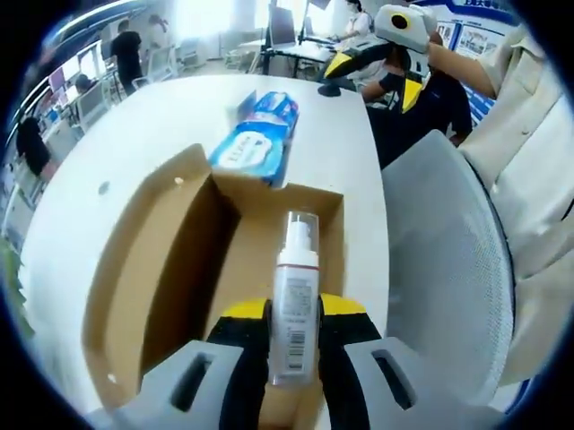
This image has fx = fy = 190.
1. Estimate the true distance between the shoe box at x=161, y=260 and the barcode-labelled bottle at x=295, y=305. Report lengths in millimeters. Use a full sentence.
distance from the shoe box at x=161, y=260 to the barcode-labelled bottle at x=295, y=305 is roughly 130 millimeters
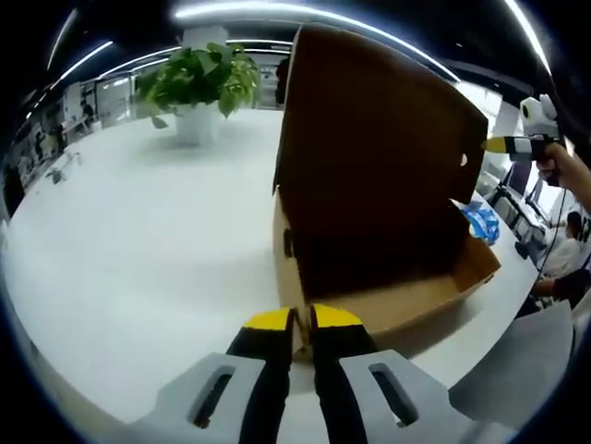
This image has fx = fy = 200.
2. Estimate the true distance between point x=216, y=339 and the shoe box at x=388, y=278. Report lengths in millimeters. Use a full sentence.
distance from point x=216, y=339 to the shoe box at x=388, y=278 is roughly 212 millimeters
